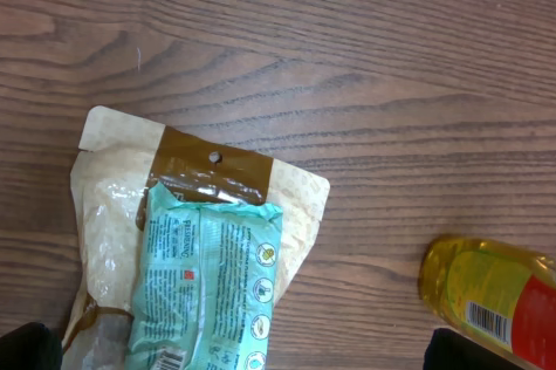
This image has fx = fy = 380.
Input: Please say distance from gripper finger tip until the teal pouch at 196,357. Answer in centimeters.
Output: 11.4 cm
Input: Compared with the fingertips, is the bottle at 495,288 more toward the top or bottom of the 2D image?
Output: top
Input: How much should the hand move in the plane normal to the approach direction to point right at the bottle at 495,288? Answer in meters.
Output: 0.148 m to the right, then 0.062 m down
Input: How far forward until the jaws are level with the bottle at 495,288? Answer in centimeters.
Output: 10.4 cm
